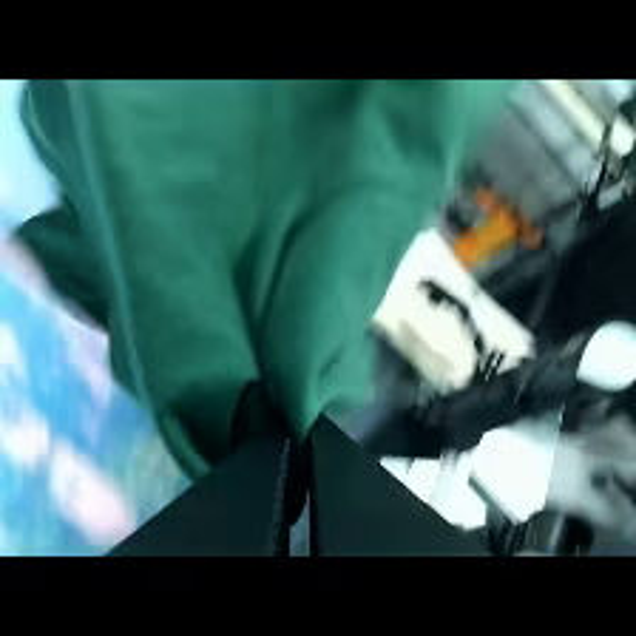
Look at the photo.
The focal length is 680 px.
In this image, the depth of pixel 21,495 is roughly 51.2 cm.
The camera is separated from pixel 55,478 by 53.5 cm.
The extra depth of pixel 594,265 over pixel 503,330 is 54.8 cm.
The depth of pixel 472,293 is 100.1 cm.
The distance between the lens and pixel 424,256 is 92.7 cm.
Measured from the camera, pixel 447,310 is 91.1 cm away.
